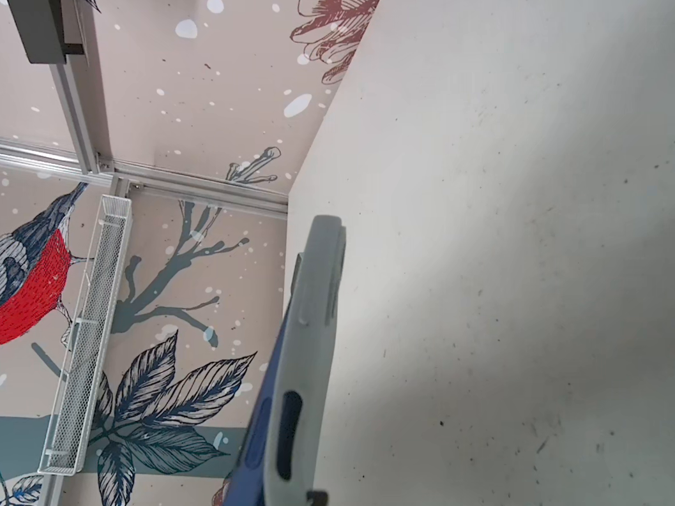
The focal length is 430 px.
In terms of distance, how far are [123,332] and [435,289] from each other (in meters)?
0.668

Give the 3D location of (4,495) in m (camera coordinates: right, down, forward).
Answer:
(-0.541, 0.369, 0.624)

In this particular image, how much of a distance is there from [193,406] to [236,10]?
625 mm

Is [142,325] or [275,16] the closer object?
[275,16]

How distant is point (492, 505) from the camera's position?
247 mm

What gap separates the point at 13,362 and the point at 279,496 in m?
0.843

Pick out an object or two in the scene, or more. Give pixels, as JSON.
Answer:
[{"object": "phone case", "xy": [297, 375]}]

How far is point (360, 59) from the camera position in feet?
1.984

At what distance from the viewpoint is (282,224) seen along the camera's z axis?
97.9cm

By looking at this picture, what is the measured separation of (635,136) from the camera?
21.1 centimetres

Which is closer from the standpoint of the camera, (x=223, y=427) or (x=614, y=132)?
(x=614, y=132)

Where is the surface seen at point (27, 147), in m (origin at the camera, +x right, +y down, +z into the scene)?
(-0.613, -0.193, 0.809)

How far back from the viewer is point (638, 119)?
0.692 feet

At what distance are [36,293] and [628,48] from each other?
89.1 cm

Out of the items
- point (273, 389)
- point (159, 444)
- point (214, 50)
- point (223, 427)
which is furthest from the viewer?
point (223, 427)

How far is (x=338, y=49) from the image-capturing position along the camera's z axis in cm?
65.5

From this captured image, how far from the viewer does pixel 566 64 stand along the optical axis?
0.847 feet

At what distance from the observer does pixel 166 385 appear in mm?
778
